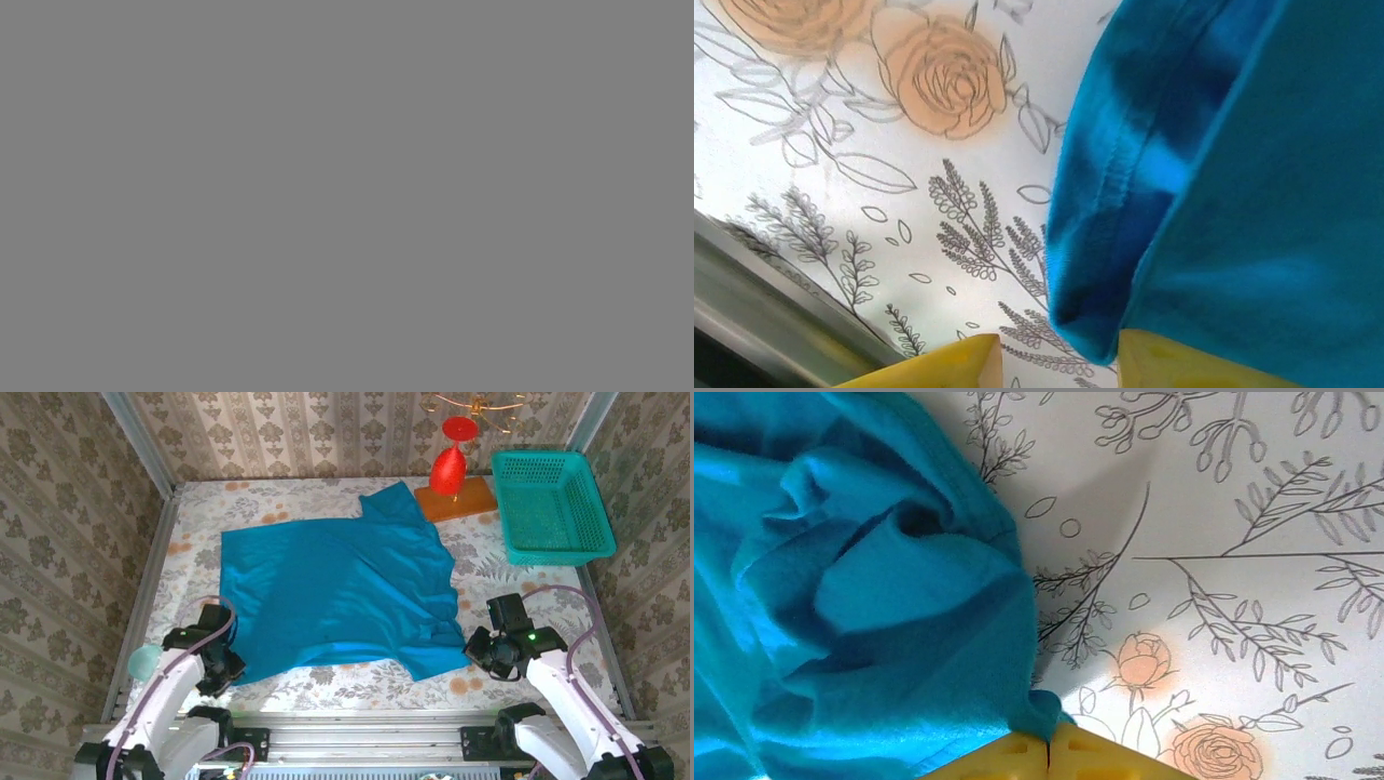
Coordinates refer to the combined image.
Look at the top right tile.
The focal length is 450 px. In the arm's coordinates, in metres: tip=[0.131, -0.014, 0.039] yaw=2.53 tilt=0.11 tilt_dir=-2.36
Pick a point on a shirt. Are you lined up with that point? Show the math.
Shirt: pixel (1254, 145)
Spot straight below the gripper: (1058, 307)
Offset right in the picture ≈ 0.044 m
Offset up in the picture ≈ 0.040 m
Picture right, in the arm's axes = (cos(yaw), sin(yaw)) = (cos(2.53), sin(2.53)) = (-0.819, 0.574)
Picture up, in the arm's axes = (-sin(yaw), cos(yaw)) = (-0.574, -0.819)
Move = offset right × picture right + offset up × picture up = 0.044 × (-0.819, 0.574) + 0.040 × (-0.574, -0.819) = (-0.059, -0.008) m
New position = tip + move = (0.131, -0.014) + (-0.059, -0.008) = (0.072, -0.022) m
Distance to move = √((-0.059)² + (-0.008)²) = 0.060 m
Lined up (within 0.02 m)? 0.060 ≥ 0.02, so no
